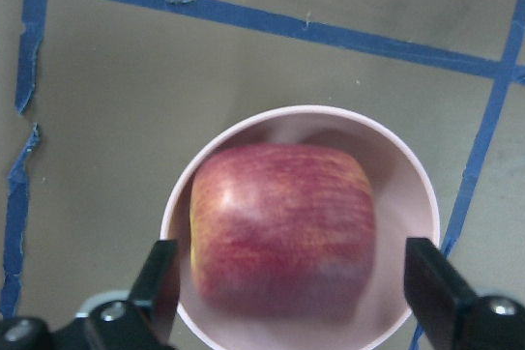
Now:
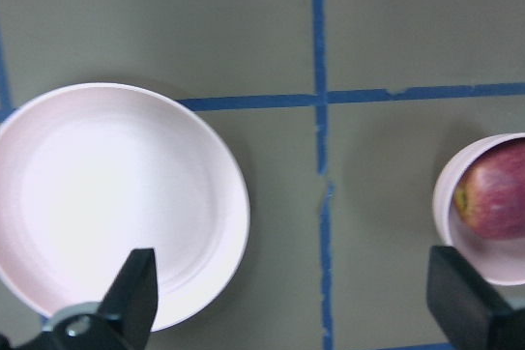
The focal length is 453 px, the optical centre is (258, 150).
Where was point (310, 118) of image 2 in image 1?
[13, 6]
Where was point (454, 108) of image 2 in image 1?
[272, 53]
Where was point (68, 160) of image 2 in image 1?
out of view
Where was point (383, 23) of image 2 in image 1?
out of view
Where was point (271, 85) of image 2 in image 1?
out of view
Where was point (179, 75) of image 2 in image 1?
out of view
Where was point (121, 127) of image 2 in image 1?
out of view
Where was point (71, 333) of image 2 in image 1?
on the gripper
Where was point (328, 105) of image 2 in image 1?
out of view
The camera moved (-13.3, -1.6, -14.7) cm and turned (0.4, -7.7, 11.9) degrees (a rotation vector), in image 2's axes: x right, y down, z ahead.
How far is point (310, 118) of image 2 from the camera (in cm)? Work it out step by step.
Match in image 1: (13, 6)
Lens distortion: small
With the camera's turn undone = (13, 6) rotated by (-0.4, 7.7, -11.9) degrees = (65, 62)
Parallax in x = 65 − 310 = -245 px
Pixels from centre = 65 − 258 = -193 px
Depth = (focal length × move right − pixels from centre × move ahead) / parallax = (453 × (-13.3) − (-193) × (-14.7)) / (-245) = (-6024.9 − 2837.1) / (-245) = -8862 / (-245) = 36.2 cm
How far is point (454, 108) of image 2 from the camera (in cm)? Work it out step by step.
Match in image 1: (272, 53)
Lens distortion: small
With the camera's turn undone = (272, 53) rotated by (-0.4, 7.7, -11.9) degrees = (313, 48)
Parallax in x = 313 − 454 = -141 px
Pixels from centre = 313 − 258 = 55 px
Depth = (focal length × move right − pixels from centre × move ahead) / parallax = (453 × (-13.3) − 55 × (-14.7)) / (-141) = (-6024.9 − (-808.5)) / (-141) = -5216.4 / (-141) = 37.0 cm
